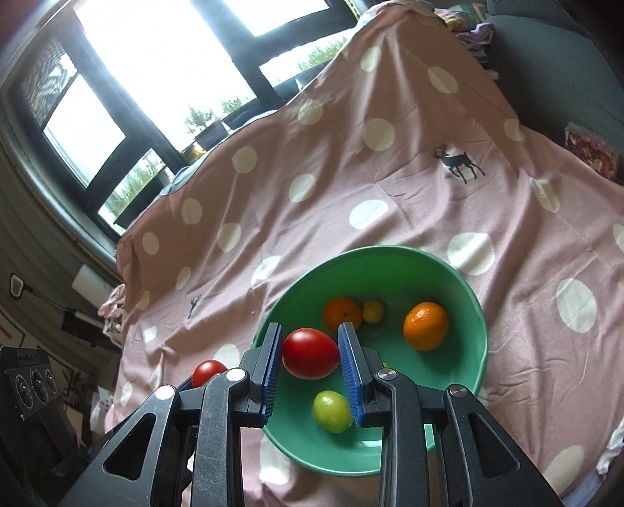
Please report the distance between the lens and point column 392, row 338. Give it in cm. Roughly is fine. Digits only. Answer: 24
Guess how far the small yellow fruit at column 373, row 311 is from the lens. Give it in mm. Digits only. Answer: 250
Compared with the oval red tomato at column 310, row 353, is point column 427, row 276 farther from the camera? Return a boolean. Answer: True
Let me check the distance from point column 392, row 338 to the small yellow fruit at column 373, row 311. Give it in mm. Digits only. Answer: 36
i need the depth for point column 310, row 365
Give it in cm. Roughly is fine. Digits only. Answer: 11
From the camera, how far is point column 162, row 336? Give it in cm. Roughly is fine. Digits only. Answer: 48
